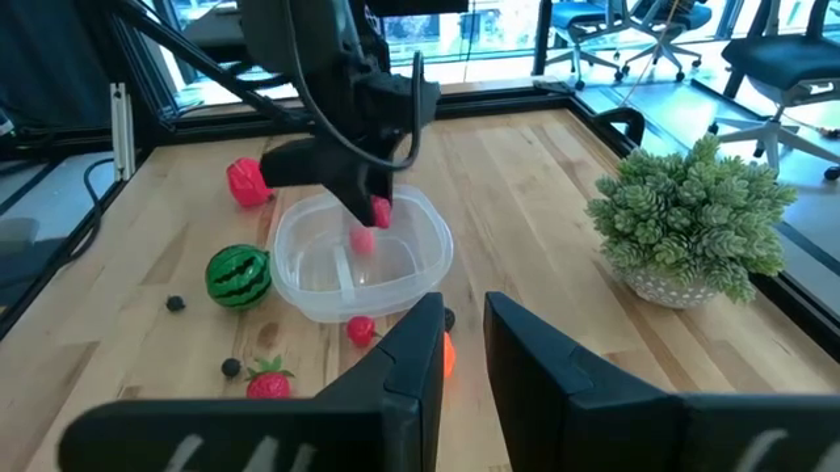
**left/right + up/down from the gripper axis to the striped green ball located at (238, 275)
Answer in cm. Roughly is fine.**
Left 18 cm, down 11 cm

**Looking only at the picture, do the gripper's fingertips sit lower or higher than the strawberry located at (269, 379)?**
Higher

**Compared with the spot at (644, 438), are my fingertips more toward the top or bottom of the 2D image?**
Top

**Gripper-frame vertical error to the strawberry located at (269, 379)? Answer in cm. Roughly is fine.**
Down 16 cm

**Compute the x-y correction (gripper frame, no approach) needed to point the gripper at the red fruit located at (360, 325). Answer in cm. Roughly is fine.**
Left 7 cm, down 15 cm

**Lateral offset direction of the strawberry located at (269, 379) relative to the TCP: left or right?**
Left

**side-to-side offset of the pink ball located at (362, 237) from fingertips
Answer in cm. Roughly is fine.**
Left 8 cm

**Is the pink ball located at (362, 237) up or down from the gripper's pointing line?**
Down

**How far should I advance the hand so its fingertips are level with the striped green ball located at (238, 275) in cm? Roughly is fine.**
~25 cm

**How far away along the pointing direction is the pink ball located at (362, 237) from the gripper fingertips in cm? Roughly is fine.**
~35 cm

